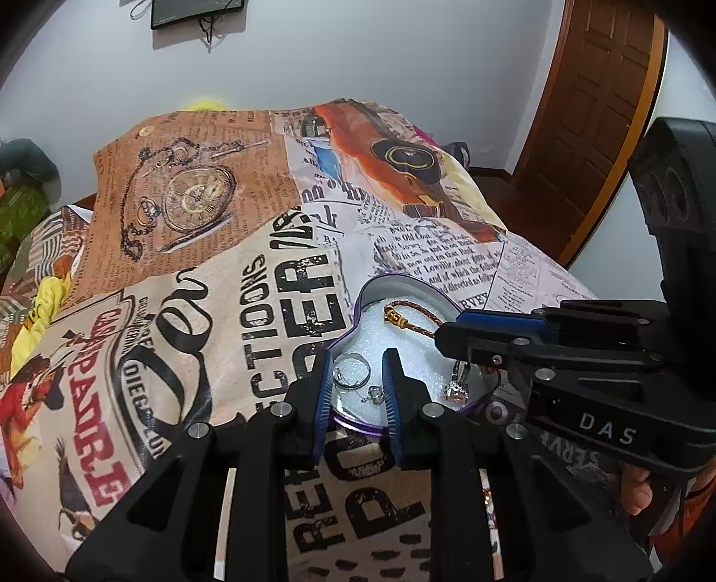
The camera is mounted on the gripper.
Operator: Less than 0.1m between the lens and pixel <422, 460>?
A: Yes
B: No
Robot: A
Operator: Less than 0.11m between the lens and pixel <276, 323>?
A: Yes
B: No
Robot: B
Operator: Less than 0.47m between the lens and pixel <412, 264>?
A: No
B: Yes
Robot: B
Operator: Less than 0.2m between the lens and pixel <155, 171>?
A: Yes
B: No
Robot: B
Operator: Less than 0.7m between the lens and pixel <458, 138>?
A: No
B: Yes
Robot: A
